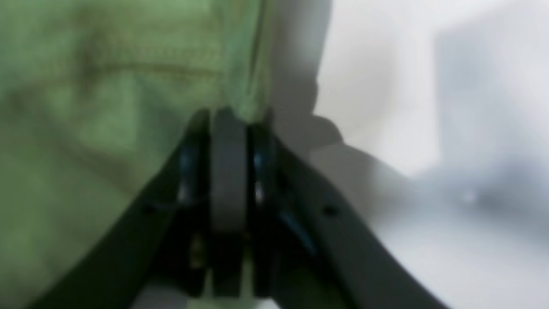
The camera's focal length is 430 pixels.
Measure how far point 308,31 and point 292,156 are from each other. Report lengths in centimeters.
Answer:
About 3.4 cm.
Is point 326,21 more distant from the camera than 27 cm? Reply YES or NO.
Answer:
NO.
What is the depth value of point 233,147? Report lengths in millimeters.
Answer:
About 95 mm.
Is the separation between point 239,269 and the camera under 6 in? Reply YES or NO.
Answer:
YES.
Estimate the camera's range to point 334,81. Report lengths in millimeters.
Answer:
About 115 mm.
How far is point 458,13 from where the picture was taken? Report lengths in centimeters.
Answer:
About 10.2 cm.
